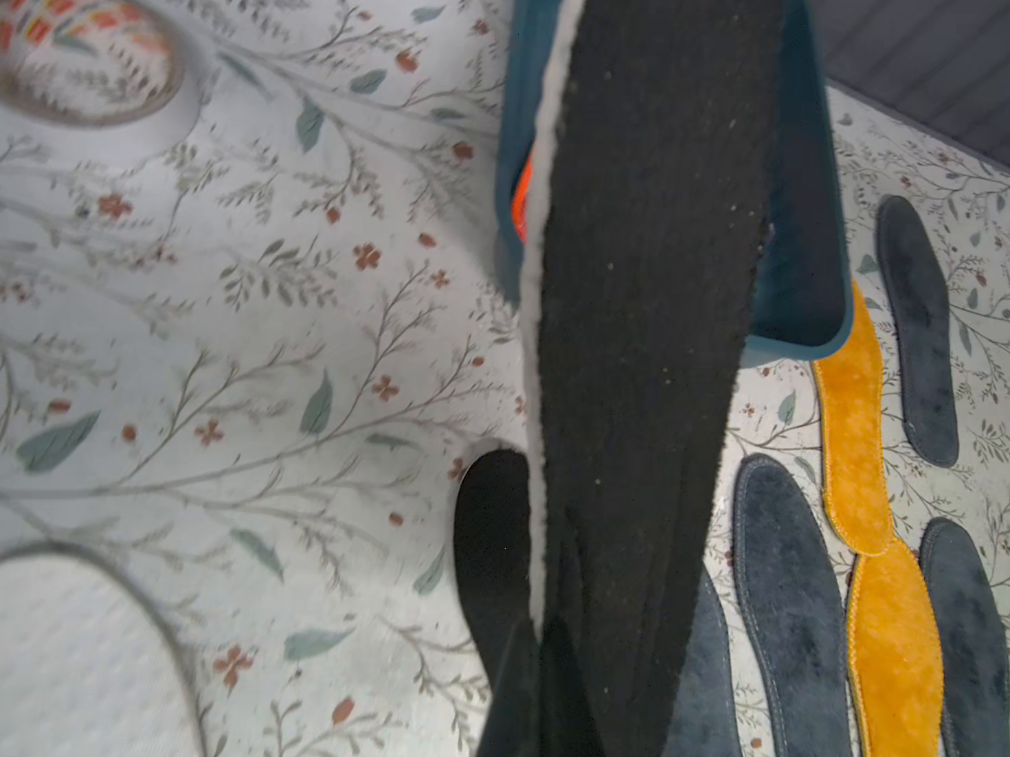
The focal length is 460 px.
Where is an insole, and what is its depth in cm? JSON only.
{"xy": [911, 271], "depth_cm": 44.4}
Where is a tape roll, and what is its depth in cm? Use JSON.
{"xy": [77, 60], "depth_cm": 25.6}
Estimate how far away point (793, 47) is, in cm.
38.8
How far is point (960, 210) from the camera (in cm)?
51.4
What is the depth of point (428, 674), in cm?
23.4
